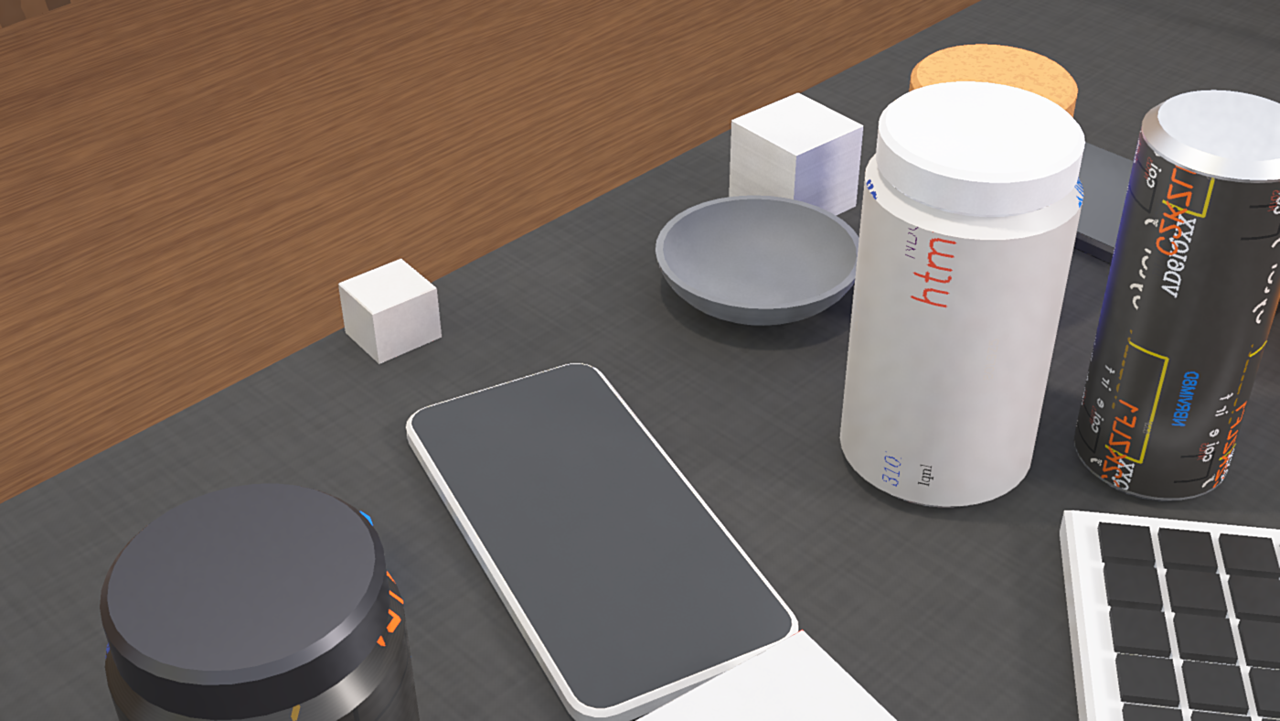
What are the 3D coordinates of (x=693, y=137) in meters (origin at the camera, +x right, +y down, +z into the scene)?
(0.086, -0.356, 2.436)

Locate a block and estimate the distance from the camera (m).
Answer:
(796, 154), 0.640 m

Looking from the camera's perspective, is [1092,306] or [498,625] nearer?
[498,625]

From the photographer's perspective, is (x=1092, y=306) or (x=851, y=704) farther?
(x=1092, y=306)

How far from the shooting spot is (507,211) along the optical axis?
225.8 centimetres

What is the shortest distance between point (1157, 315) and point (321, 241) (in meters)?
1.831

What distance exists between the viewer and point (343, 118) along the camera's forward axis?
249.3 cm

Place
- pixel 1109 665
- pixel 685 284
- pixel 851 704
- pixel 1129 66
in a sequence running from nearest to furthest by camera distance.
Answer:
1. pixel 851 704
2. pixel 1109 665
3. pixel 685 284
4. pixel 1129 66

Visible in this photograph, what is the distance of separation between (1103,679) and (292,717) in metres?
0.243

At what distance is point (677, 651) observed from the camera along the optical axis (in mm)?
462

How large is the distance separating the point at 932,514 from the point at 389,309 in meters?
0.217

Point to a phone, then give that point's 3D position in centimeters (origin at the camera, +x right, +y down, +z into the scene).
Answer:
(595, 542), at (-1.5, 6.0, 50.0)

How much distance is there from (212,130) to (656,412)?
2.058m

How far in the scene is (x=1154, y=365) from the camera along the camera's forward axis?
19.37 inches

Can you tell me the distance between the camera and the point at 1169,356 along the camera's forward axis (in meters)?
0.487

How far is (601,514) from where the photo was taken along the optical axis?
51.0 centimetres

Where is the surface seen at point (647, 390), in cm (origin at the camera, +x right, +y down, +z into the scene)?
(0.3, 1.1, 57.7)

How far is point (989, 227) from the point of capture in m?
0.452

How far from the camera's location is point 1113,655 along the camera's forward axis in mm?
452
